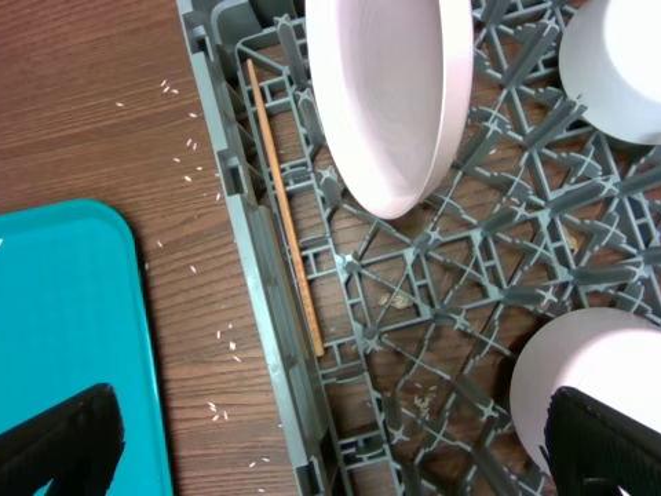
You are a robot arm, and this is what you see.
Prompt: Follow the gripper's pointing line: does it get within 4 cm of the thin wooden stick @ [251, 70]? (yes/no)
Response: No.

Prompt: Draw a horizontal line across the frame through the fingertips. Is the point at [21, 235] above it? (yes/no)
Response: Yes.

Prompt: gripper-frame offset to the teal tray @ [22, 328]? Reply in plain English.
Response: It's 26.3 cm left, 14.7 cm down and 23.7 cm forward in the gripper's frame.

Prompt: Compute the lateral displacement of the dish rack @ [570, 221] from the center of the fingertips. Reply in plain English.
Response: Probably 17.6 cm right.

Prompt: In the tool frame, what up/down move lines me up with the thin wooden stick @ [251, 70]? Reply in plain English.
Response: It's 5.1 cm up in the gripper's frame.

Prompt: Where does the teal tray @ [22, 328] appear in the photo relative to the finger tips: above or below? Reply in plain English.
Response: The teal tray @ [22, 328] appears above the finger tips in the photo.

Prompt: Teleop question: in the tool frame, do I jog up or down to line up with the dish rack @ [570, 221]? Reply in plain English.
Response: In the end effector's frame, the vertical direction toward the dish rack @ [570, 221] is down.

